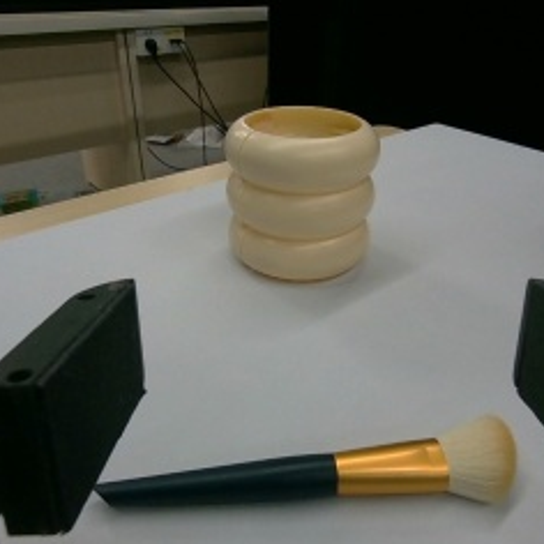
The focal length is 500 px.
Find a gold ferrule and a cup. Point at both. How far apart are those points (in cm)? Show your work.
Gold ferrule: at (397, 469), depth ≈ 19.9 cm
Cup: at (303, 150), depth ≈ 29.6 cm
Gap in the image plane ≈ 15.4 cm
Depth gap = 29.6 − 19.9 = 9.7 cm
Straight-line distance = √(gap in the image plane² + depth gap²) = √(15.4² + 9.7²) = 18.2 cm
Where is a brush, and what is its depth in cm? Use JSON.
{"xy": [457, 462], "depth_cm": 20.0}
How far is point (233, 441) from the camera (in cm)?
22.8
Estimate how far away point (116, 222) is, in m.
0.441
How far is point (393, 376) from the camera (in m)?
0.265
